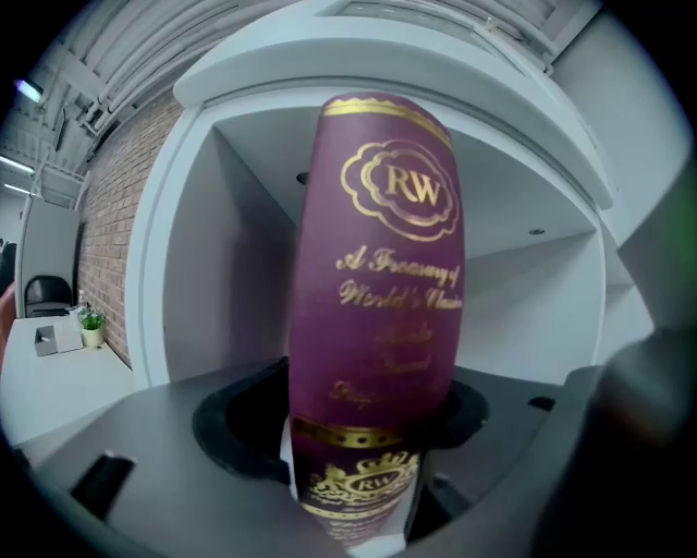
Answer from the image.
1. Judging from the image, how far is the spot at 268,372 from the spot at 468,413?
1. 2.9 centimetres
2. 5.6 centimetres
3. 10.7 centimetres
3. 10.7 centimetres
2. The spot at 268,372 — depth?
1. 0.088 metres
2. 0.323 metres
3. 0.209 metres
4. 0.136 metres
1. 0.088 metres
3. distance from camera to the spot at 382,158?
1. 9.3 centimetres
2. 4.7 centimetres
2. 4.7 centimetres
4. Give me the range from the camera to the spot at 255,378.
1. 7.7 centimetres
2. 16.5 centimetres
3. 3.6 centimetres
1. 7.7 centimetres
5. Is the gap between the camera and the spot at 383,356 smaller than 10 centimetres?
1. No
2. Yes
2. Yes
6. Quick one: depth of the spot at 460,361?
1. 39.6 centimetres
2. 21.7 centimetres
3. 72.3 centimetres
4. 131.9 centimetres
2. 21.7 centimetres
